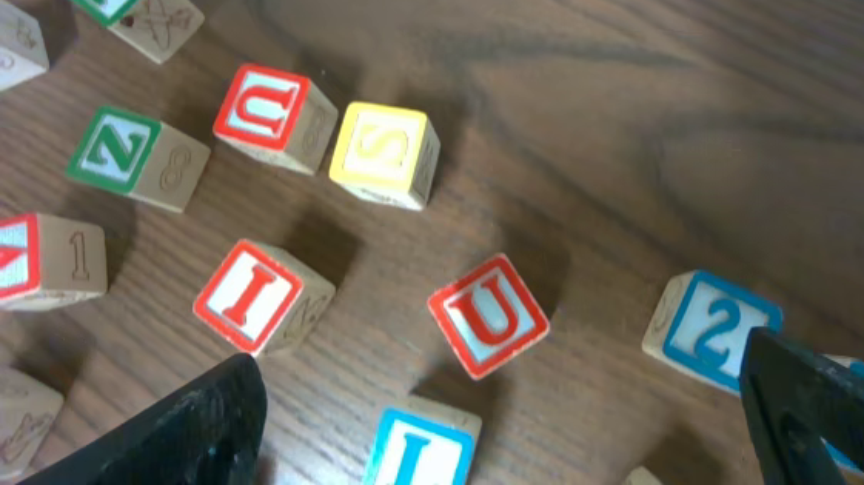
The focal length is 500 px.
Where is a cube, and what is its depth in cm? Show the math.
Pixel: (490, 317)
Edges: (448, 341), (529, 291)
Apparent size = sqrt((529 - 448)^2 + (341 - 291)^2) = 95 px
Actual size ≈ 3.0 cm
Depth = focal length * actual size / apparent size = 500 * 3.0 / 95 = 15.8 cm
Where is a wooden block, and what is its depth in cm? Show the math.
Pixel: (142, 160)
Edges: (126, 196), (152, 120)
Apparent size = sqrt((152 - 126)^2 + (196 - 120)^2) = 80 px
Actual size ≈ 3.0 cm
Depth = focal length * actual size / apparent size = 500 * 3.0 / 80 = 18.8 cm
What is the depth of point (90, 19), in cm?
23.6
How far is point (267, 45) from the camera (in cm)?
22.5
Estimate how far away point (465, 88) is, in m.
0.213
